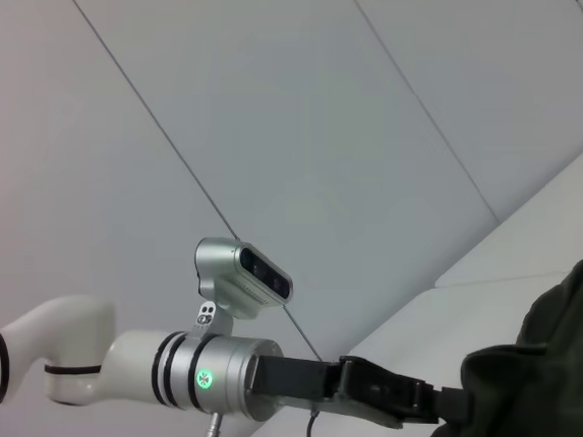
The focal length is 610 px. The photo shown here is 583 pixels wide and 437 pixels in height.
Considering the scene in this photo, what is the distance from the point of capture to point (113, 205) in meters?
0.878

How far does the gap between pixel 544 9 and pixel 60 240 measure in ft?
3.108

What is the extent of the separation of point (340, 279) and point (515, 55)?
0.539 meters

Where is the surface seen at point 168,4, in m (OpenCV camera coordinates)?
(-0.185, -0.322, 0.929)

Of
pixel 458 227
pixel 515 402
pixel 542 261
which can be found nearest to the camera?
pixel 515 402

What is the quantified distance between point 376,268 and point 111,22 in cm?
55.0

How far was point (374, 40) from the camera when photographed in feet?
3.409

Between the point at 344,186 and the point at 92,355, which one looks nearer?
the point at 92,355

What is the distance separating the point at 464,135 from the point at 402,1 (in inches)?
10.03

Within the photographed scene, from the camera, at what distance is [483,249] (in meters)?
0.960

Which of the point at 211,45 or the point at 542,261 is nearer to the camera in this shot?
the point at 542,261

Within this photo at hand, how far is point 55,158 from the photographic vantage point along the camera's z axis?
860mm

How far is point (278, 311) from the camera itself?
0.935m

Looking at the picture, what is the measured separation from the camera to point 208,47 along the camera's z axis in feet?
3.096

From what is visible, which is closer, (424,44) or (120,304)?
(120,304)

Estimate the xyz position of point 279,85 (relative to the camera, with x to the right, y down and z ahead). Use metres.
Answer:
(-0.019, -0.210, 0.975)

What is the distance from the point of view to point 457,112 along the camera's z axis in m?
1.081

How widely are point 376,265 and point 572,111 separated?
19.80 inches

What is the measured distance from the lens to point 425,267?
1023 mm

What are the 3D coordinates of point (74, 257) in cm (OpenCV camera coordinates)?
(-29.9, 5.4, 85.6)

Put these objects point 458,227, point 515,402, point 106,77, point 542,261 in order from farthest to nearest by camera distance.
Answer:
1. point 458,227
2. point 106,77
3. point 542,261
4. point 515,402

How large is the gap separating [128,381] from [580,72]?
1.044 metres

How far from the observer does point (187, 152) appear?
919mm
